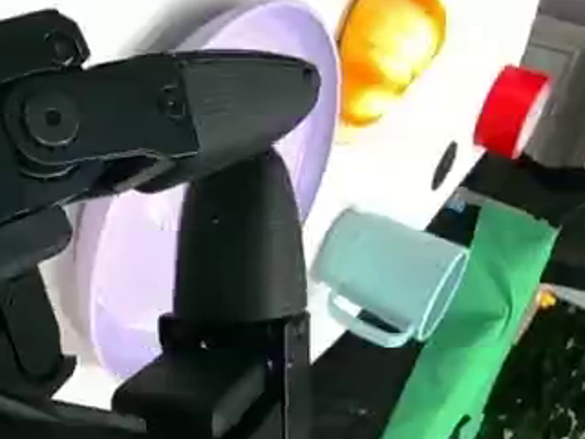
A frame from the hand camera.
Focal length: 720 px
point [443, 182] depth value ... 31.8 inches
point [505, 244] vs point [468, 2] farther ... Point [505, 244]
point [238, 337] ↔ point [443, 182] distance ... 28.1 inches
